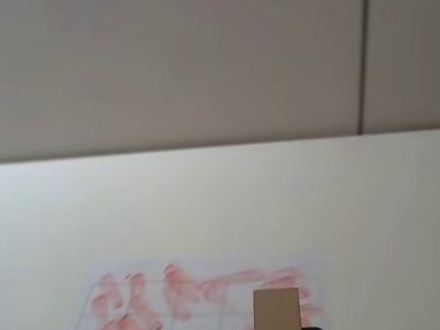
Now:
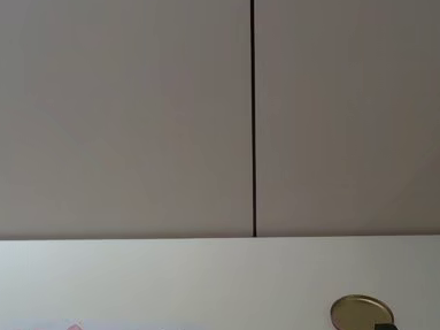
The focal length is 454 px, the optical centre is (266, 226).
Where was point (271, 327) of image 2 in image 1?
[406, 251]
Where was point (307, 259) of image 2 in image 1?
[430, 160]
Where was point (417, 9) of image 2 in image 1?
out of view
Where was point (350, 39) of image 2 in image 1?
out of view
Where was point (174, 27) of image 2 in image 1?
out of view
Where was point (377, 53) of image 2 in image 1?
out of view
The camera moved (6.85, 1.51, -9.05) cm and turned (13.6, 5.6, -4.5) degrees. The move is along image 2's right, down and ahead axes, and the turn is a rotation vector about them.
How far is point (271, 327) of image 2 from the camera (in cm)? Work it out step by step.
Same point in image 1: (406, 251)
Lens distortion: small
Without the rotation = (406, 251) rotated by (-13.6, -5.6, 4.5) degrees = (357, 370)
Parallax in x = 357 - 271 = 86 px
Pixels from centre = 357 - 266 = 91 px
Depth = (focal length * move right - pixels from centre * move ahead) / parallax = (454 * 6.85 - 91 * (-9.05)) / 86 = (3109.9 - (-823.55)) / 86 = 3933.45 / 86 = 45.7 cm
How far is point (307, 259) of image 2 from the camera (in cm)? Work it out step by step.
Same point in image 1: (430, 160)
Lens distortion: small
Without the rotation = (430, 160) rotated by (-13.6, -5.6, 4.5) degrees = (381, 280)
Parallax in x = 381 - 307 = 74 px
Pixels from centre = 381 - 266 = 115 px
Depth = (focal length * move right - pixels from centre * move ahead) / parallax = (454 * 6.85 - 115 * (-9.05)) / 74 = (3109.9 - (-1040.75)) / 74 = 4150.65 / 74 = 56.1 cm
